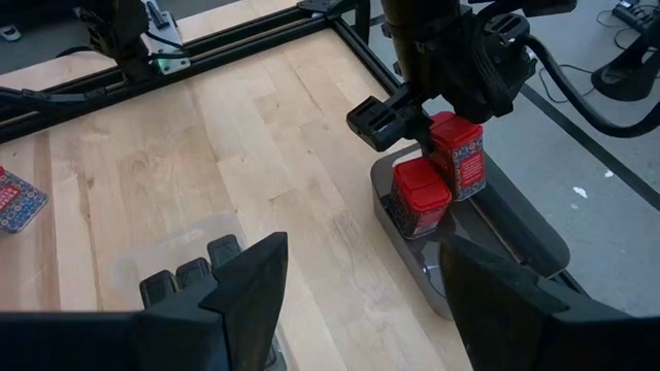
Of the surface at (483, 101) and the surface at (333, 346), the surface at (333, 346) is lower.
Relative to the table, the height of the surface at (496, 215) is 1.8 centimetres.
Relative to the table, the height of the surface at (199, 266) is 8.6 centimetres.
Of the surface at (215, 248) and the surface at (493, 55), the surface at (493, 55) is higher.
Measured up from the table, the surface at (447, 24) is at 25.0 centimetres.
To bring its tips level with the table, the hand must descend 30.5 centimetres.
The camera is 40.9 centimetres above the table.
